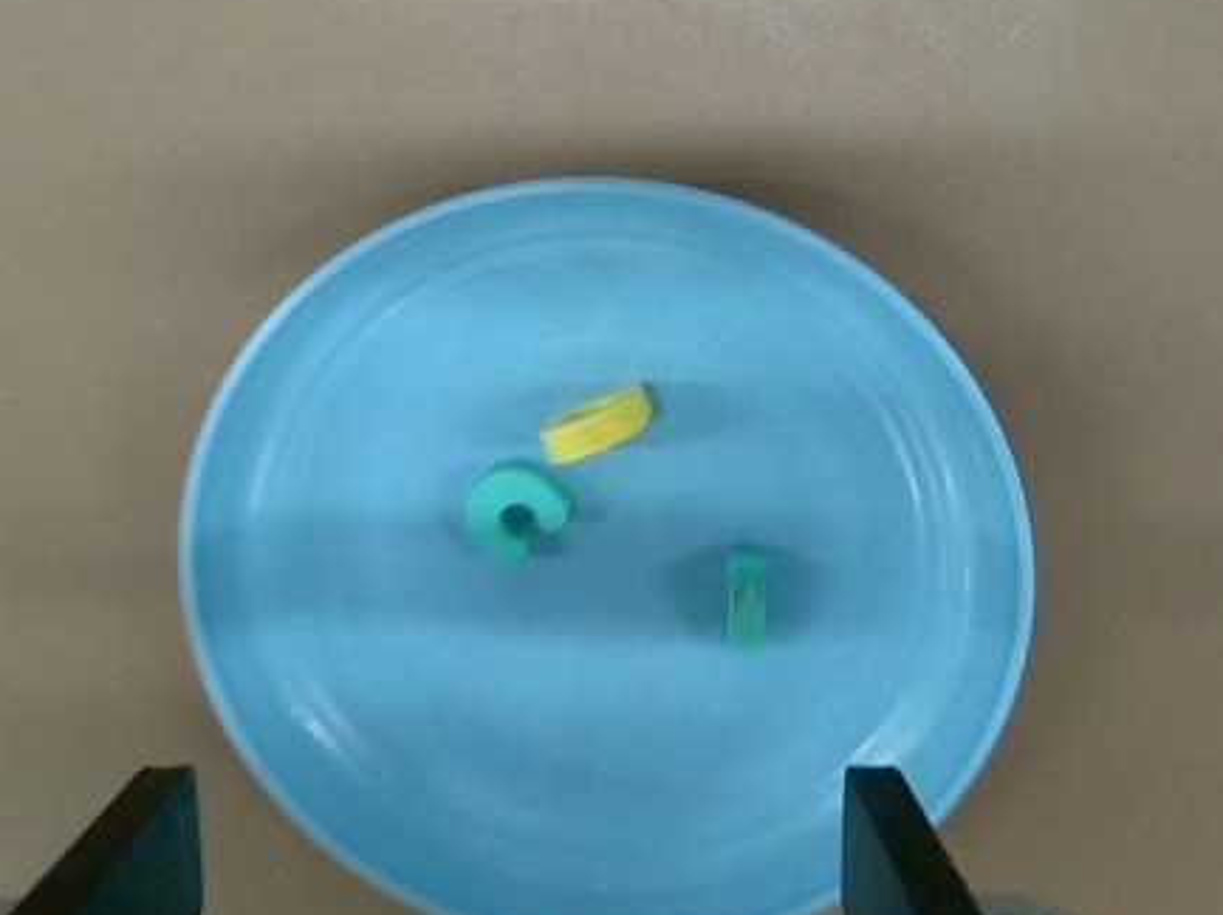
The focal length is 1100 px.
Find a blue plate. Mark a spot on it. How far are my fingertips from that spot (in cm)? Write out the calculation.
Where the fingertips would meet: pixel (524, 790), depth ≈ 16.4 cm
Blue plate: pixel (538, 746), depth ≈ 29.6 cm
Ahead = object depth - fingertip depth = 29.6 - 16.4 = 13.2 cm
Right of the fingertips ≈ -0.5 cm
Down from the fingertips ≈ 3.8 cm
Total distance = sqrt(ahead^2 + right^2 + down^2) = sqrt(13.2^2 + (-0.5)^2 + 3.8^2) = 13.7 cm
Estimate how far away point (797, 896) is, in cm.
28.4
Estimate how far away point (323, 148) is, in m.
0.258
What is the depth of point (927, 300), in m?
0.258
